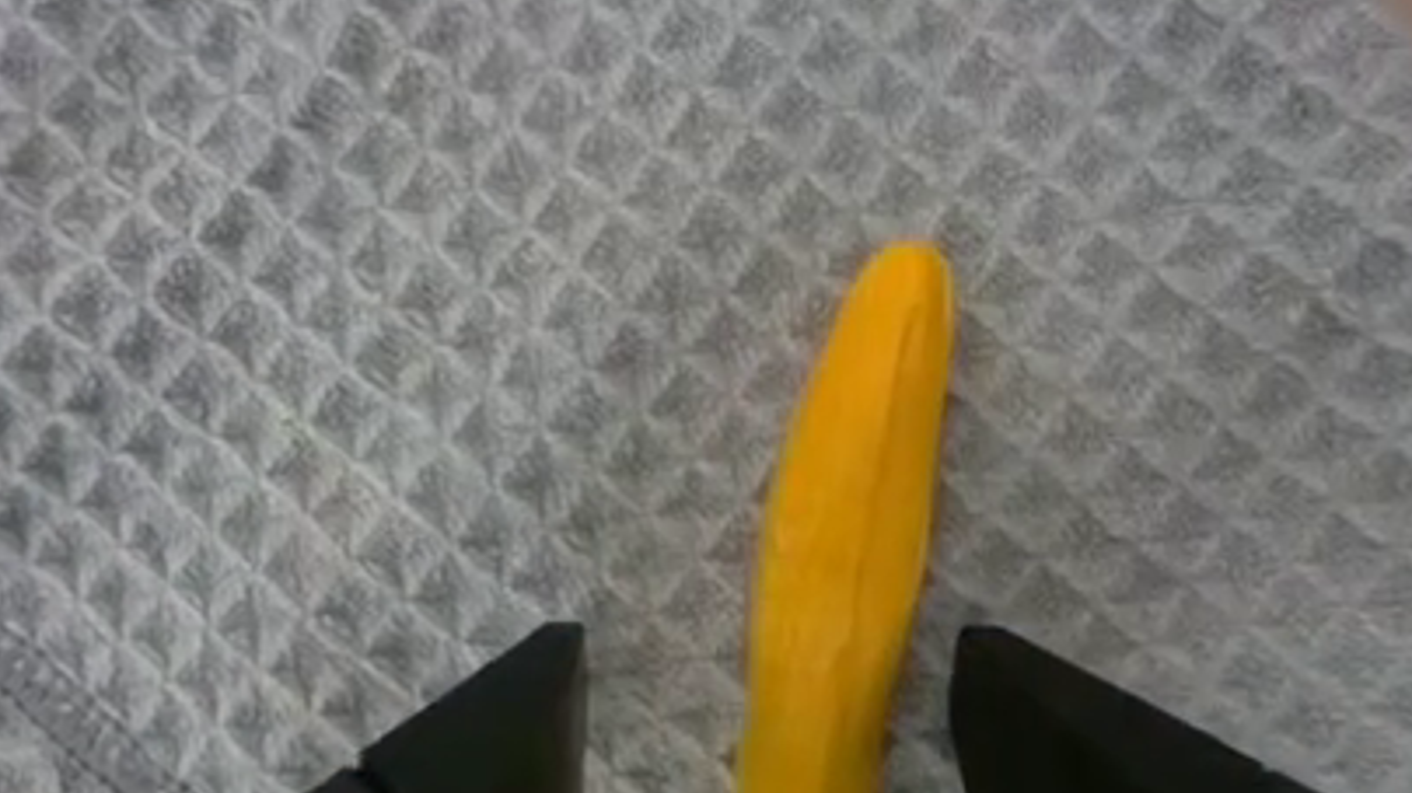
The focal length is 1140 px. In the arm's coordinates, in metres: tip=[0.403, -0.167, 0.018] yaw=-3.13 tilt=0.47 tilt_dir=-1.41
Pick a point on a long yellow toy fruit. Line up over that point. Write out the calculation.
Long yellow toy fruit: at (837, 595)
Going straight down, the gripper lands at: (774, 674)
Gap right in the image ~ 0.005 m
Gap up in the image ~ 0.007 m
Image right, in the arm's axes = (cos(yaw), sin(yaw)) = (cos(-3.13), sin(-3.13)) = (-1.000, -0.012)
Image up, in the arm's axes = (-sin(yaw), cos(yaw)) = (0.012, -1.000)
Move = gap right * image right + gap up * image up = 0.005 * (-1.000, -0.012) + 0.007 * (0.012, -1.000) = (-0.005, -0.007) m
Target = tip + move = (0.403, -0.167) + (-0.005, -0.007) = (0.398, -0.174) m
Distance to move = sqrt((-0.005)**2 + (-0.007)**2) = 0.009 m
Already lined up (within 0.02 m)? 0.009 < 0.02, so yes
